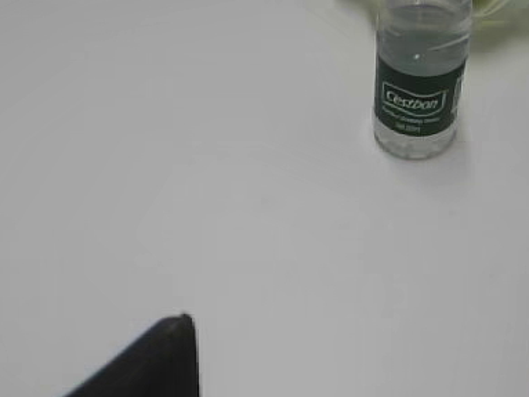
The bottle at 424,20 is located 31 centimeters from the end effector's fingertips.
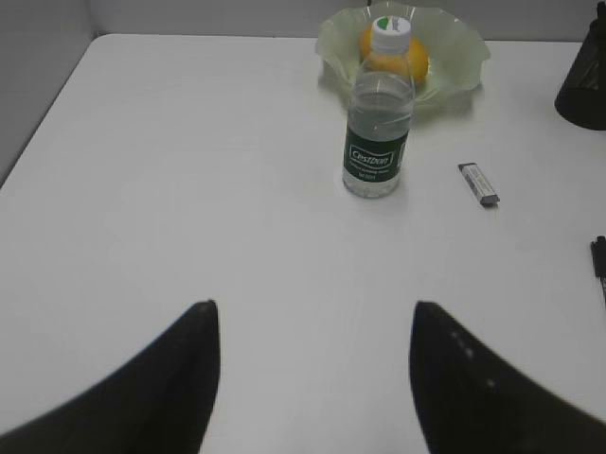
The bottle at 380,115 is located 31 centimeters from the end effector's fingertips.
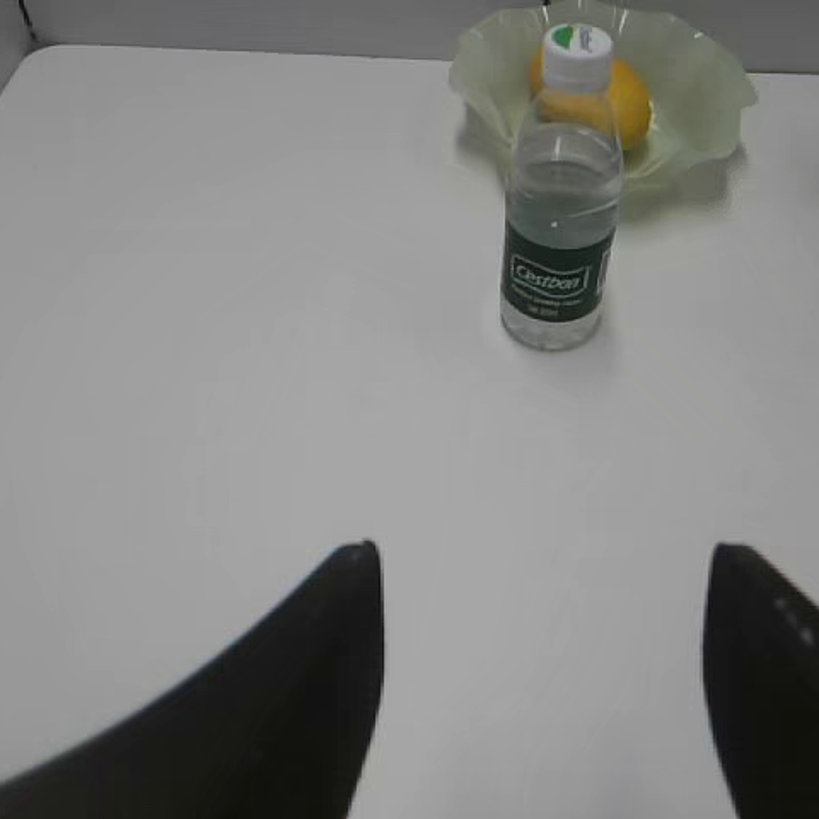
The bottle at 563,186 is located 31 centimeters from the end effector's fingertips.
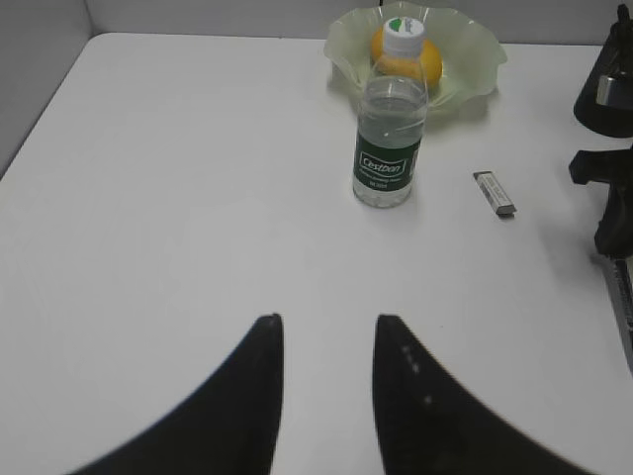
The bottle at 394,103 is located 31 centimeters from the end effector's fingertips.
